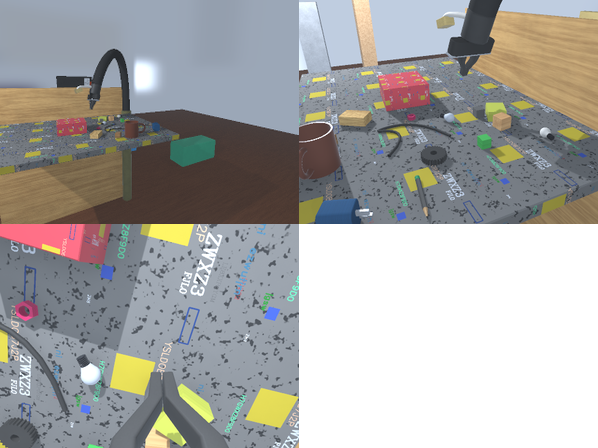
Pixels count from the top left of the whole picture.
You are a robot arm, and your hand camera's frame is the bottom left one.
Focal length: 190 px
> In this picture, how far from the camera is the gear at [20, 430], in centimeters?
~26.6 centimeters
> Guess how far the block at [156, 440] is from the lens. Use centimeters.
~24.6 centimeters
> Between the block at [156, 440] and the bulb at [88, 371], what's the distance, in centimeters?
~12.5 centimeters
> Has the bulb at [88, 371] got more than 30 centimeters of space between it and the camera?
nope
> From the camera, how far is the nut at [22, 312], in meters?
~0.220 meters
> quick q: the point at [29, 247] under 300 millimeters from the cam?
yep
